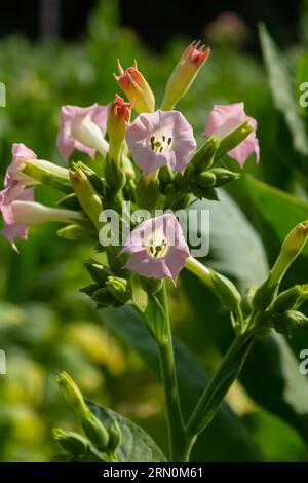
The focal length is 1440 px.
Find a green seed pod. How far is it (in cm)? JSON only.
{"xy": [71, 441], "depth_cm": 64.2}
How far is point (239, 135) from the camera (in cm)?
65.4
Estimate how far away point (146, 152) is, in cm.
59.8
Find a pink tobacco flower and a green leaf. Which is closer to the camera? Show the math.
Pink tobacco flower: at (161, 141), depth ≈ 60.1 cm
Green leaf: at (190, 392), depth ≈ 79.2 cm
Comparison: 60.1 < 79.2
Closer to the camera: pink tobacco flower
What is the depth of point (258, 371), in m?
0.850
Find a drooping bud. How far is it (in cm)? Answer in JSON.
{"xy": [185, 74], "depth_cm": 68.1}
